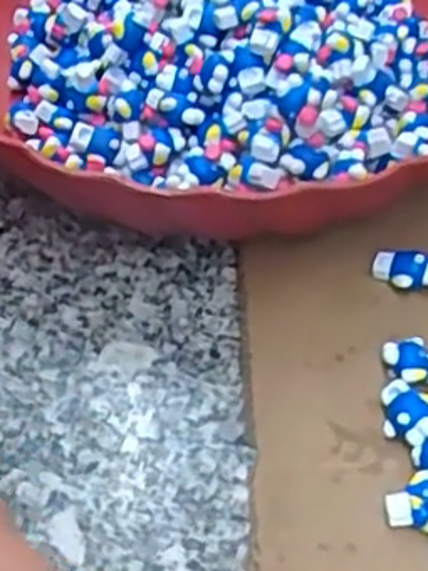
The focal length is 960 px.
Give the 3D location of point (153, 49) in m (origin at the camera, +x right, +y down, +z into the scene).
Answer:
(-0.024, -0.091, 0.373)

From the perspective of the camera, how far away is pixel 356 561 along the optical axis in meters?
0.285

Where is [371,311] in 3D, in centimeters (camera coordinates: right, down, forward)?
(5.4, 0.9, 34.0)

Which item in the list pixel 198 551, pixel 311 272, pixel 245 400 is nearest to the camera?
pixel 198 551

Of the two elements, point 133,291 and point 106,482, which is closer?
point 106,482

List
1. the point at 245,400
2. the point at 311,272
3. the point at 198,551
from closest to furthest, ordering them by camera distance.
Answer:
the point at 198,551 → the point at 245,400 → the point at 311,272

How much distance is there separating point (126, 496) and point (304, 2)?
0.209 meters

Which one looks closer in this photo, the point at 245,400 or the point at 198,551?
the point at 198,551

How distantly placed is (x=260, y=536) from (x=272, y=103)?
0.152 metres

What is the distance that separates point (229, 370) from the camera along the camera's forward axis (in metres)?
0.326

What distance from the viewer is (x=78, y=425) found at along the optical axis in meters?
0.309

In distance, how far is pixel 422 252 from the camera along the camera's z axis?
1.121 ft

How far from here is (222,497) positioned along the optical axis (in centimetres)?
29.6

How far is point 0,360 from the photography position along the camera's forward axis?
324 mm

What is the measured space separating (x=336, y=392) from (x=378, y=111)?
0.115 meters

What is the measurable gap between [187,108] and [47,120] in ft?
0.194

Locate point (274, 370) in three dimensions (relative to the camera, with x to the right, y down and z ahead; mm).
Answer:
(20, 28, 324)

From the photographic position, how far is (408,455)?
0.997 ft

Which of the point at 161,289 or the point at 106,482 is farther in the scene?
the point at 161,289

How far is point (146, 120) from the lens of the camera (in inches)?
14.07

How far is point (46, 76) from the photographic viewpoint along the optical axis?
38.4cm

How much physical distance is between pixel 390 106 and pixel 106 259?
0.123m

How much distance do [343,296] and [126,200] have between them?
0.280ft
